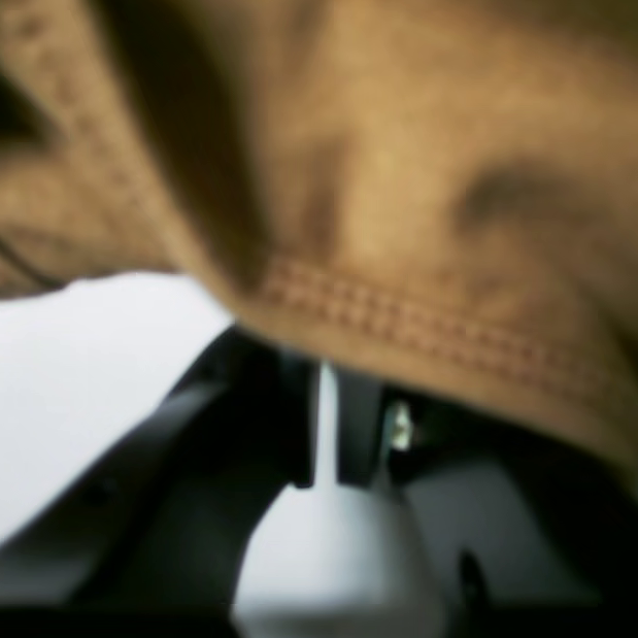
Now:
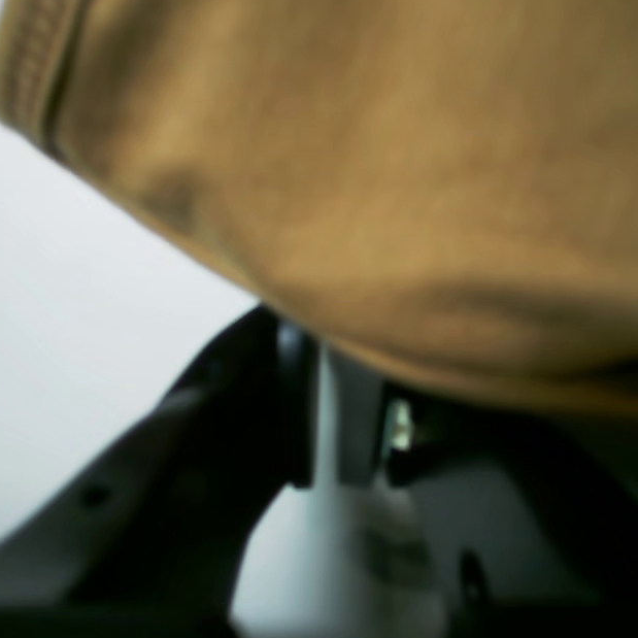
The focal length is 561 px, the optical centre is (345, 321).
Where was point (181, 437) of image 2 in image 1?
on the gripper
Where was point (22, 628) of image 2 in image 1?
on the gripper
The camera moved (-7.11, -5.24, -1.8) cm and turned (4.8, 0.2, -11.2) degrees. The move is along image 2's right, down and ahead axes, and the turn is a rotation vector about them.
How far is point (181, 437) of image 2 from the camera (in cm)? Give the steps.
Match in image 1: it moves with the camera, so can't triangulate
Depth ≈ 7.0 cm
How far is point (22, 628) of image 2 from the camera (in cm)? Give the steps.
Match in image 1: it moves with the camera, so can't triangulate
Depth ≈ 3.9 cm
